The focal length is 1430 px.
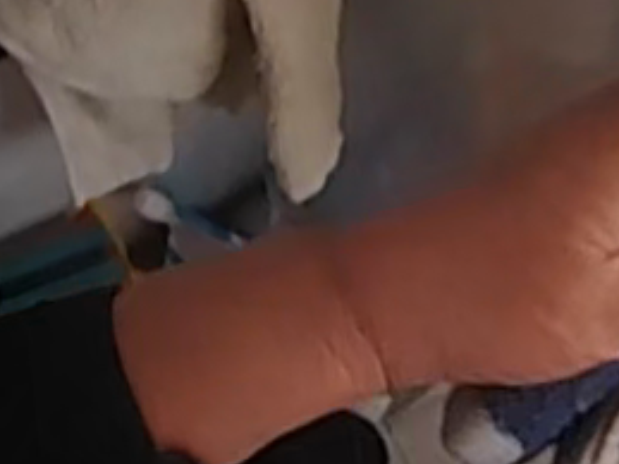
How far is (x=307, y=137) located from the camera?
840 millimetres

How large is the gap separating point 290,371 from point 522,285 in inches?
2.50

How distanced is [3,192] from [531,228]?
32.08 inches

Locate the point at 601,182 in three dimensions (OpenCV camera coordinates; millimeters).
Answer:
(70, -12, 352)

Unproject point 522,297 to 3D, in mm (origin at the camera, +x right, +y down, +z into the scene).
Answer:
(51, 16, 356)

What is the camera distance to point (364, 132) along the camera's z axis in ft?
3.18

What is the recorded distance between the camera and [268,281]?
369 mm

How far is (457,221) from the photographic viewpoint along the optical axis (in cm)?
35.8

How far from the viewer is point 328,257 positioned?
0.37 metres

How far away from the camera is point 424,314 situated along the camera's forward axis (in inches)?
14.30

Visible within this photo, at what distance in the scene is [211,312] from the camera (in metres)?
0.37

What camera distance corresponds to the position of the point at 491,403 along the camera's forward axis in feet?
1.32

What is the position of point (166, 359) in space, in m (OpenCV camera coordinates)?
(-0.037, 0.033, 0.374)

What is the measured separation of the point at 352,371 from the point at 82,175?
1.835ft

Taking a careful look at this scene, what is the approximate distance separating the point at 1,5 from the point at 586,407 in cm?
37.2

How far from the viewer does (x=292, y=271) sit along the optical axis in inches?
14.53
